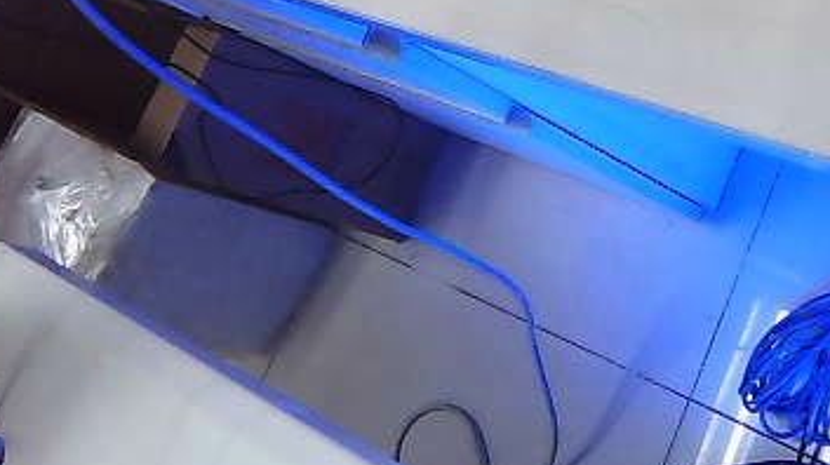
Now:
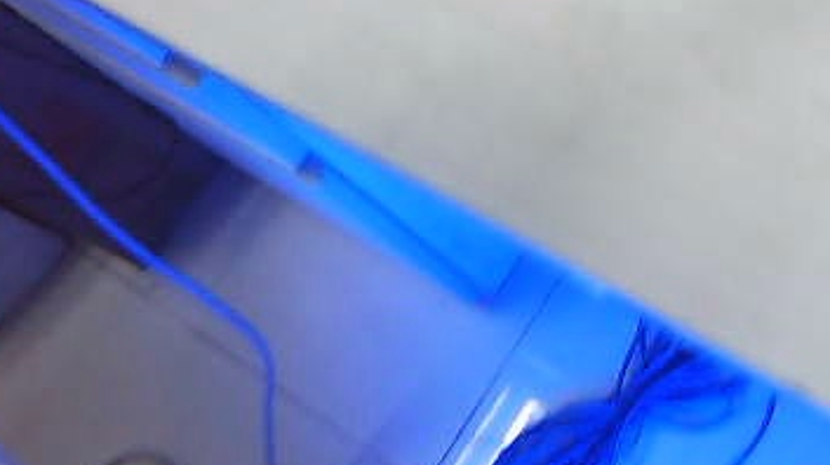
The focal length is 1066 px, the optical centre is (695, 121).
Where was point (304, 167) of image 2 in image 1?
[512, 118]
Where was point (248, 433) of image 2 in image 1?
[522, 372]
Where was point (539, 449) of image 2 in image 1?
[789, 345]
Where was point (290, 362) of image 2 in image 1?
[545, 303]
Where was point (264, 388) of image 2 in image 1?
[528, 330]
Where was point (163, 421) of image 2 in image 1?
[448, 374]
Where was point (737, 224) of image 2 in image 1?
out of view
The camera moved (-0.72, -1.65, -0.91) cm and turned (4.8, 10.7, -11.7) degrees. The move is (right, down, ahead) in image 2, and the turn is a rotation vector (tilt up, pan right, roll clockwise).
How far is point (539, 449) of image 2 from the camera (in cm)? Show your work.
Same point in image 1: (789, 345)
Lens distortion: small
With the camera's turn undone = (789, 345) rotated by (-4.8, -10.7, 11.7) degrees = (532, 436)
Disparity in y = 436 - 449 = -13 px
Pixels from centre = 436 - 121 = 315 px
Depth = (focal length * move down - pixels from centre * move ahead) / disparity = (1066 * (-1.65) - 315 * (-0.91)) / (-13) = (-1758.9 - (-286.65)) / (-13) = -1472.25 / (-13) = 113.2 cm
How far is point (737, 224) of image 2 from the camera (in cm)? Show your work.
Same point in image 1: out of view, so can't triangulate
Estimated depth ≈ 36.4 cm
